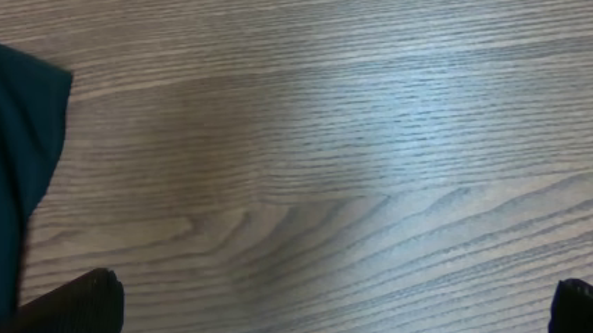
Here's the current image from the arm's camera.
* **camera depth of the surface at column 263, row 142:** 301 millimeters
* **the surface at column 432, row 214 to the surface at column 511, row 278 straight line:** 70 millimeters
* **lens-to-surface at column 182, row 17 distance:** 298 millimeters
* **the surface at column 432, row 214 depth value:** 298 millimeters
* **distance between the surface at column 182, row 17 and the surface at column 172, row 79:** 42 millimeters
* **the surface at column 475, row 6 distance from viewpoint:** 285 millimeters
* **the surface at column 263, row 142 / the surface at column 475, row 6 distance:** 168 millimeters
